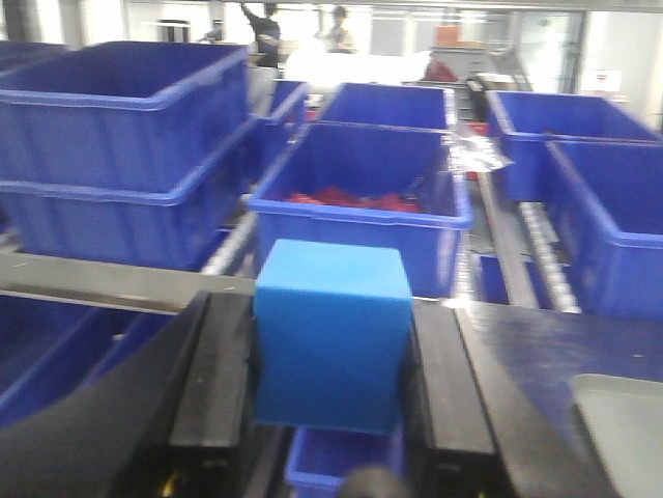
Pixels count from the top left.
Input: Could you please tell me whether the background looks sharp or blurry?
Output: The background looks somewhat blurry.
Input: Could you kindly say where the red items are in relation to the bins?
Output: Some red items are inside a blue bin near the middle of the photo.
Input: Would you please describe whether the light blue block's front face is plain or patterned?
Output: Its front face looks plain, with no clear pattern.
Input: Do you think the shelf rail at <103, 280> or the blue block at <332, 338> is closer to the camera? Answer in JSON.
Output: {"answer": "blue block"}
